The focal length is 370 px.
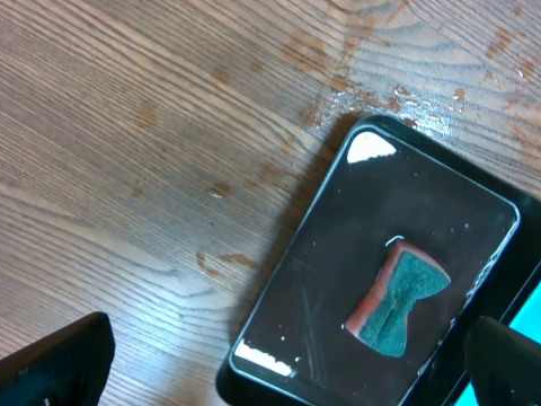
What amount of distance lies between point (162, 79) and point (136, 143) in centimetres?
5.7

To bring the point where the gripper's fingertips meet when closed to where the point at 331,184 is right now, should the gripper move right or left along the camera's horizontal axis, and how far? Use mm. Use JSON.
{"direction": "right", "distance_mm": 48}

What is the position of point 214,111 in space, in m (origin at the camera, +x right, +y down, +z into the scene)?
(-0.045, -0.075, 0.303)

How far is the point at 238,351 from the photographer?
1.122ft

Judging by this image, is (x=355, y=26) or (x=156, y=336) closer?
(x=355, y=26)

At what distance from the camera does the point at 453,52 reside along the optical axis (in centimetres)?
28.9

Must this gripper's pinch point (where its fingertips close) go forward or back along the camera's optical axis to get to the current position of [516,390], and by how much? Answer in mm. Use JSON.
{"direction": "back", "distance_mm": 21}

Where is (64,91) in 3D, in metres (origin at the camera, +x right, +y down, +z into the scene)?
(-0.166, -0.090, 0.304)

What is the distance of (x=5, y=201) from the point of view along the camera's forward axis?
1.060ft

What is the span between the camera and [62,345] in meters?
0.077

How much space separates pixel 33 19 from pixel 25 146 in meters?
0.099

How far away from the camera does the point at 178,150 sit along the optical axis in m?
0.311

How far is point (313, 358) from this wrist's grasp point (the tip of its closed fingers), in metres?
0.274

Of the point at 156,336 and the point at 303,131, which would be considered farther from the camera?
the point at 156,336

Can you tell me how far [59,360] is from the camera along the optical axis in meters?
0.076

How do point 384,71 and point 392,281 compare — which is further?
point 392,281

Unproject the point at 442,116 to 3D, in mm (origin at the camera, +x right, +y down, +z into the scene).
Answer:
(144, -72, 298)

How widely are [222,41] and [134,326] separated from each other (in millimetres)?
262

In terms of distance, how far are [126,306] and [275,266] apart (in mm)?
141

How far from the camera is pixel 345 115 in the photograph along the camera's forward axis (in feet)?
0.987

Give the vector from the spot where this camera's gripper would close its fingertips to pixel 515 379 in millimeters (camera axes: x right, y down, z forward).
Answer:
(47, 3, -22)

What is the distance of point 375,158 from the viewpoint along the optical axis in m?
0.303

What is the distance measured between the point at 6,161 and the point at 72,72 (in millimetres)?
95

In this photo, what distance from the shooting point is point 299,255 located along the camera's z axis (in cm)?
32.2

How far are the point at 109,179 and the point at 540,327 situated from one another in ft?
1.362
